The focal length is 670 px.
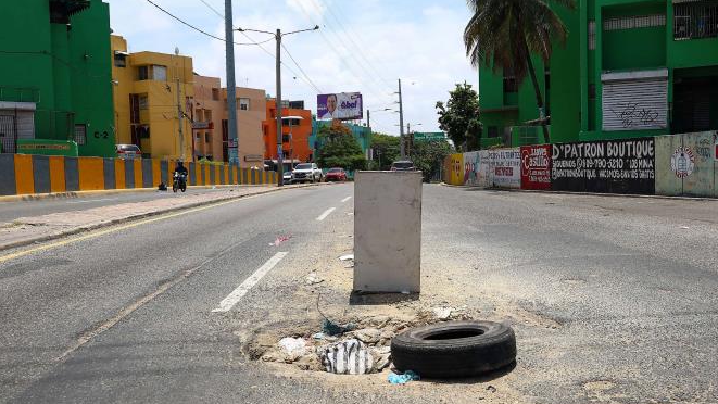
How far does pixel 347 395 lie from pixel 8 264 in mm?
6223

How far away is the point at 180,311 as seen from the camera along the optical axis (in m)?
5.96

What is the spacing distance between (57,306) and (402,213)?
10.6 feet

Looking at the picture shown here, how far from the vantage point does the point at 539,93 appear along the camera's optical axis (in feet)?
124

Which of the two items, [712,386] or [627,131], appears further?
[627,131]

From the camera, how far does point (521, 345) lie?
4834mm

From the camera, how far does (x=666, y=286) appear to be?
262 inches

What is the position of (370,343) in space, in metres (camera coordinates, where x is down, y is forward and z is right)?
(1.05, 4.97, 0.09)

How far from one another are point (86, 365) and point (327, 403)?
1.77m

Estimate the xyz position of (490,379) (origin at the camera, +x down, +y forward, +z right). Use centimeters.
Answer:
(111, 417, 82)

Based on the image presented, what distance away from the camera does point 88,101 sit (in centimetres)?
4832

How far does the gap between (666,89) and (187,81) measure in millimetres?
51431

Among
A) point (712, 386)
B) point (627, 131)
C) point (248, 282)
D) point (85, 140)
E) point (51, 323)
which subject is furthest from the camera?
point (85, 140)

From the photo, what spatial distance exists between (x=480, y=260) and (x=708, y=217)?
25.9ft

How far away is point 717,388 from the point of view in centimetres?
384

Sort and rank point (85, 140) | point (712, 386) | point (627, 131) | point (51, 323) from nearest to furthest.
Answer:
point (712, 386)
point (51, 323)
point (627, 131)
point (85, 140)

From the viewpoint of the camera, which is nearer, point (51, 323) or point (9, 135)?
point (51, 323)

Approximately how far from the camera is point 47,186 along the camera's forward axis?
2680 centimetres

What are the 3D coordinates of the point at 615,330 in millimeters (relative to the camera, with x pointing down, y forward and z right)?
(987, 5103, 1965)

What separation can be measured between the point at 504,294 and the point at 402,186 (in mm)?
1444

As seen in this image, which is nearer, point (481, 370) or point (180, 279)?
point (481, 370)

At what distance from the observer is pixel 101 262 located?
8.70 meters

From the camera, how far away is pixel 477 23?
37692 millimetres
